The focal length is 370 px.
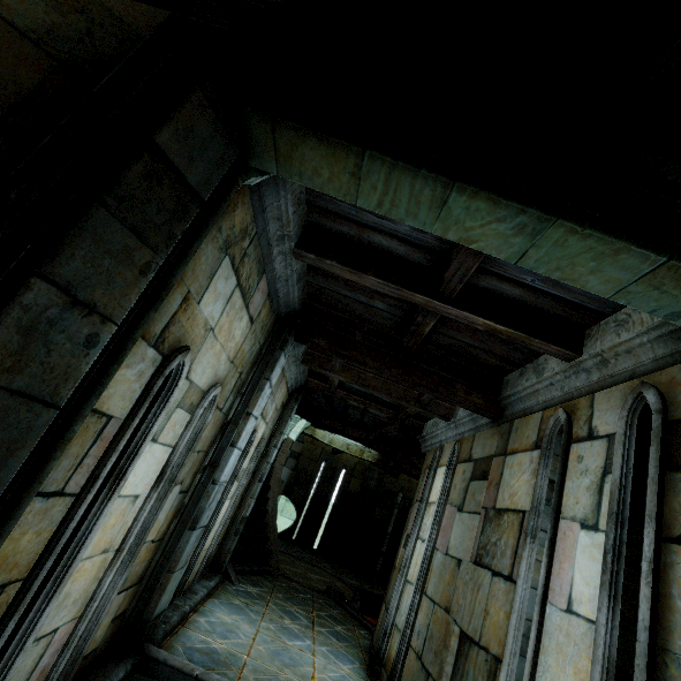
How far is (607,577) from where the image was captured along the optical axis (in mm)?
2344

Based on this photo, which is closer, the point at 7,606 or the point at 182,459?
the point at 7,606

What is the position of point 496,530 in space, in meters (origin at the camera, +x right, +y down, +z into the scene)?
(1.69, 2.07, 3.95)

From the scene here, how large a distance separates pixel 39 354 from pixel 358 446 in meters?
13.1

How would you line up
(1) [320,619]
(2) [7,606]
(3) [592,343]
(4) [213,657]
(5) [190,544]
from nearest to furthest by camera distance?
(2) [7,606]
(3) [592,343]
(5) [190,544]
(4) [213,657]
(1) [320,619]

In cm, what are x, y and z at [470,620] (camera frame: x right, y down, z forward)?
(134, 289, 373)

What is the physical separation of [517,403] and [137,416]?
13.5ft

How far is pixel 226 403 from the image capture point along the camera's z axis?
4015mm

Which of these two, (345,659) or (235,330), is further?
(345,659)

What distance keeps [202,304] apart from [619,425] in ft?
10.6

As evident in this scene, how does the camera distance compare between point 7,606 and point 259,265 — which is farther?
point 259,265

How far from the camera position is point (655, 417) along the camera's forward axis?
2.50 meters

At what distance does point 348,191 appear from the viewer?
202 centimetres

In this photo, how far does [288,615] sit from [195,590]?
2.05 metres

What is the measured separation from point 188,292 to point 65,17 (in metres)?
1.33

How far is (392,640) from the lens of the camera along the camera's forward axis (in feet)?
18.3

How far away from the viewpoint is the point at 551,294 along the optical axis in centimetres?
325

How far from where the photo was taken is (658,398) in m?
2.53

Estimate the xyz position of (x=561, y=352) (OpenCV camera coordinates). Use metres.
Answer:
(2.06, 0.11, 3.44)

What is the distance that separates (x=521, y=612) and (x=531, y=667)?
416 millimetres

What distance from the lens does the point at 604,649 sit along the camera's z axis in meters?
2.18

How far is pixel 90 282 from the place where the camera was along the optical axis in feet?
4.68

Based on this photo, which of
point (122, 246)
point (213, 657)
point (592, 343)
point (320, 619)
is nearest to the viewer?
point (122, 246)
